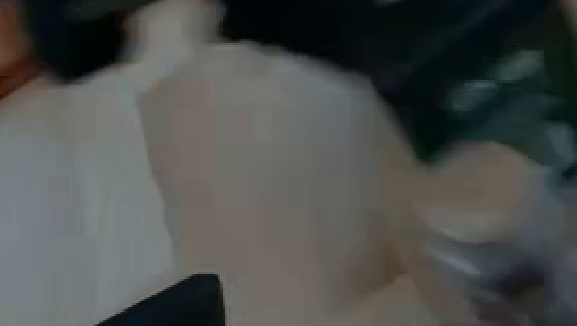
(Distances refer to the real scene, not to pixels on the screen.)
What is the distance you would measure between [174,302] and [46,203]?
0.317m

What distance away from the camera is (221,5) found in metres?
0.246

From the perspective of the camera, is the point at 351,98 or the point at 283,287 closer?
the point at 283,287

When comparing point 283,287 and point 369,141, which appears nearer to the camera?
point 283,287

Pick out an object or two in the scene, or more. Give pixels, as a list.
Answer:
- green jar (493, 58)

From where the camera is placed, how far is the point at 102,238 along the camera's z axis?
0.345 m

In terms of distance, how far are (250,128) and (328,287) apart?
0.110m

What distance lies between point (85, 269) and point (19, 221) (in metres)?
0.079

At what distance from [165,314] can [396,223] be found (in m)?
0.172

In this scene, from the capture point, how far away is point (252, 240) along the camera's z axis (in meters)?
0.287

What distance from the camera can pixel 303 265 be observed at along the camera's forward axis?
26.4 centimetres

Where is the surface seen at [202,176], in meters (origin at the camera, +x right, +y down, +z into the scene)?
(-0.040, 0.007, 0.331)

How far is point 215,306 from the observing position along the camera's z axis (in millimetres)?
103

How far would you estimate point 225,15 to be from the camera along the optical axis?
25.3 cm

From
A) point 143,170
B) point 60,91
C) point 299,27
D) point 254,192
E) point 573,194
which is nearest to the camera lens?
point 573,194

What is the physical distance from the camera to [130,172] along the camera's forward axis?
0.365 meters

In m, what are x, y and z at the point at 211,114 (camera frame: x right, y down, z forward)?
(-0.039, -0.025, 0.358)

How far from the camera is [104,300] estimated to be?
12.42 inches
